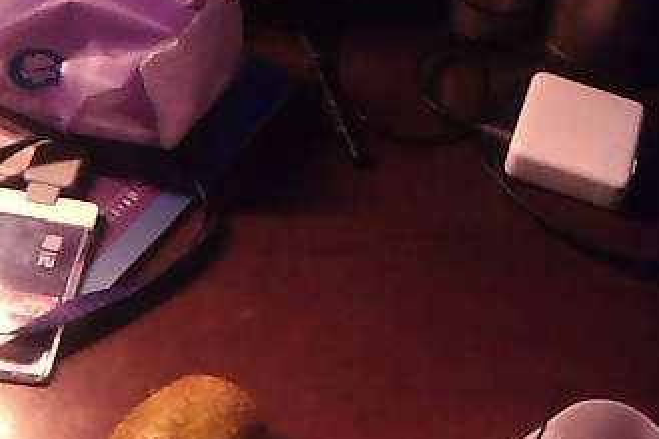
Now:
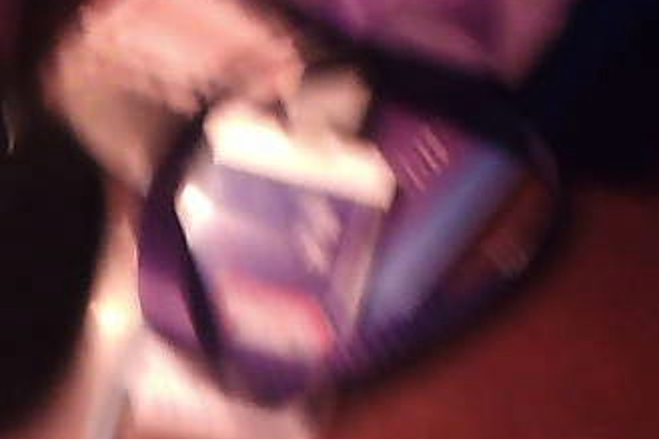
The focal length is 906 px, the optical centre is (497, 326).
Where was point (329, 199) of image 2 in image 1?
[53, 225]
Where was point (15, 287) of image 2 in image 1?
out of view
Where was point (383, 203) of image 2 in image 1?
[91, 226]
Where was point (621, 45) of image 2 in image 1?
[258, 127]
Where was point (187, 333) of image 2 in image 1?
out of view
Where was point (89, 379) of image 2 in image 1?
out of view
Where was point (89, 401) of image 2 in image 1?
out of view
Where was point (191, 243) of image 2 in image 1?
out of view
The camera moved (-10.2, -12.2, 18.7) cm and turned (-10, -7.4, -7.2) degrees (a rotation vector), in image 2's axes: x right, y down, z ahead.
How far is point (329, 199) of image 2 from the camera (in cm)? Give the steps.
Match in image 1: (53, 225)
Lens distortion: small
Without the rotation = (53, 225) rotated by (10, 7.4, 7.2) degrees = (201, 22)
Parallax in y = 22 - 199 = -177 px
Pixels from centre = 22 - 326 = -304 px
Depth = (focal length · move down - pixels from centre · move ahead) / parallax = (906 · (-12.2) - (-304) · 18.7) / (-177) = (-11053.2 - (-5684.8)) / (-177) = -5368.4 / (-177) = 30.3 cm
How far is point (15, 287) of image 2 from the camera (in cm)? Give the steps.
Match in image 1: out of view, so can't triangulate
Depth by eye ≈ 28.5 cm
